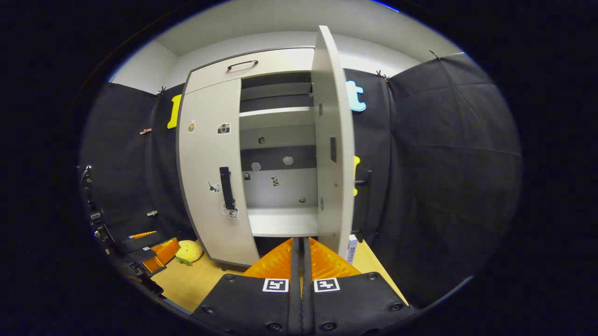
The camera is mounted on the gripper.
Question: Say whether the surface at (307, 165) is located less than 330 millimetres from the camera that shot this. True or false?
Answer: False

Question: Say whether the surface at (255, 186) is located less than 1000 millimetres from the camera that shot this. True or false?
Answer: True

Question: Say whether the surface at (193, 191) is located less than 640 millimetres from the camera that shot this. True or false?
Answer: True

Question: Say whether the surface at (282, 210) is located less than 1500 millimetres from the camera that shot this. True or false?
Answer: True

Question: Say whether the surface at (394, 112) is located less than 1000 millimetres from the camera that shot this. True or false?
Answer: True

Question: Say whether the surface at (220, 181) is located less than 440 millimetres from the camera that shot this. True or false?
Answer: True

